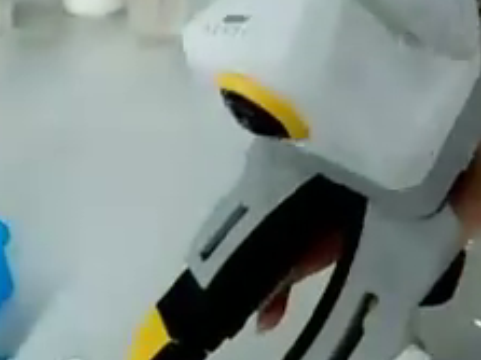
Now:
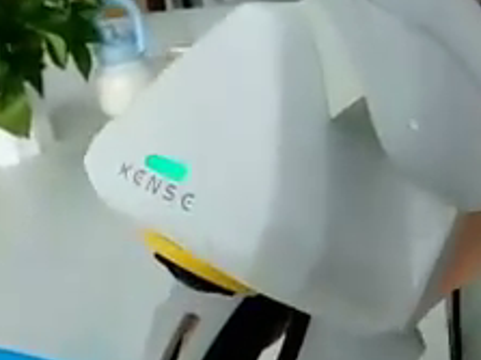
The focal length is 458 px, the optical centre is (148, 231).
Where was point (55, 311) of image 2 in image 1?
out of view
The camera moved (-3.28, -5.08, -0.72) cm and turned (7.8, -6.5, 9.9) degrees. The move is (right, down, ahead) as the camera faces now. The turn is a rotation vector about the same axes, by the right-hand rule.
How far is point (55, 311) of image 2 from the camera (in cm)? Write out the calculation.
Same point in image 1: out of view, so can't triangulate
Estimated depth ≈ 43.0 cm
